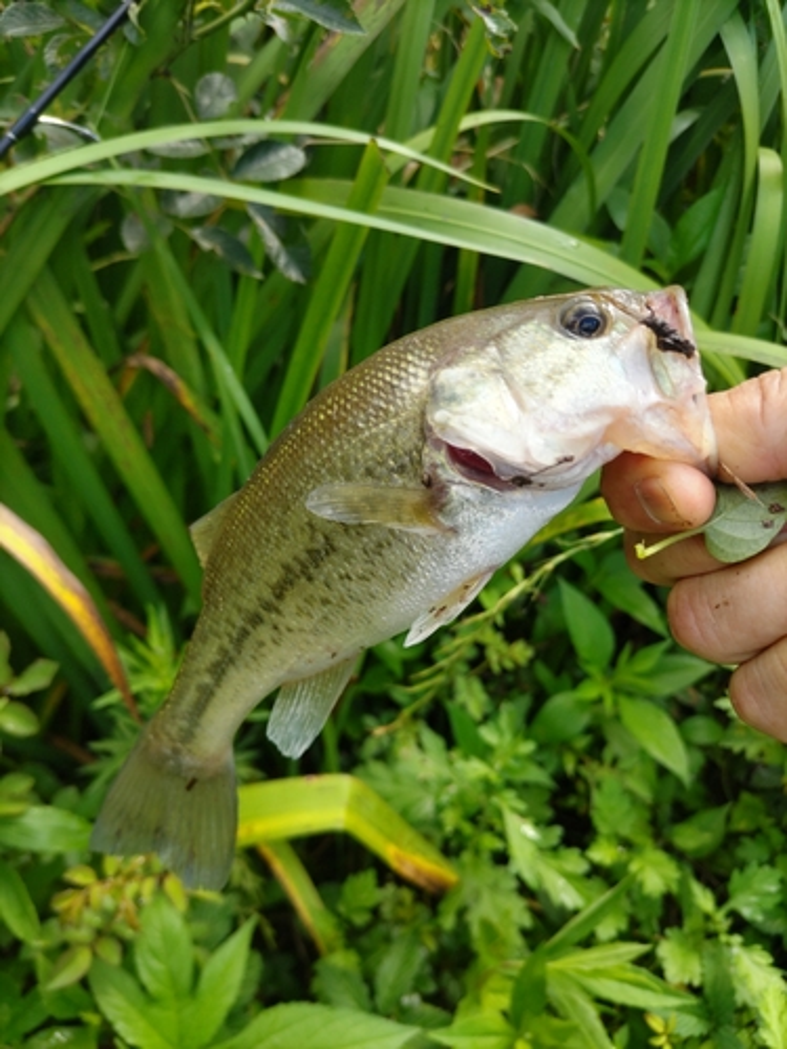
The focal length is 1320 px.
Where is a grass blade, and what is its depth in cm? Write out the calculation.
Location: (114, 426)
Edges: (38, 280), (198, 598)
Apparent size = sqrt((198 - 38)^2 + (598 - 280)^2) = 356 px
True size: about 12.9 cm
Distance = focal length * true size / apparent size = 1320 * 12.9 / 356 = 47.8 cm
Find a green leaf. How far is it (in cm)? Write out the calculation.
Location: (632, 989)
Edges: (571, 976), (693, 1001)
Apparent size = sqrt((693 - 571)^2 + (1001 - 976)^2) = 125 px
True size: about 3.9 cm
Distance = focal length * true size / apparent size = 1320 * 3.9 / 125 = 41.2 cm
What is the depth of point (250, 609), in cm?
38.1
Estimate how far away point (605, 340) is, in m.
0.337
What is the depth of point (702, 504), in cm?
34.5
